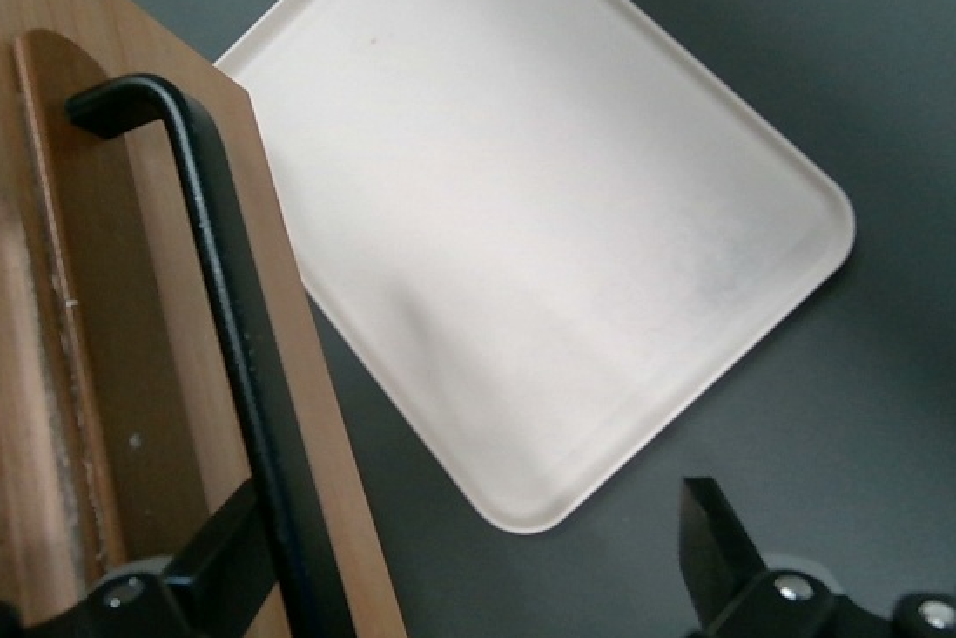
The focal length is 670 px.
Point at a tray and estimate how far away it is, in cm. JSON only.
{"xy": [547, 223], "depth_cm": 40.8}
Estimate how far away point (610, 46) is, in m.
0.42
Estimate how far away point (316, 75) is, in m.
0.46
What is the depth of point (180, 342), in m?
0.18
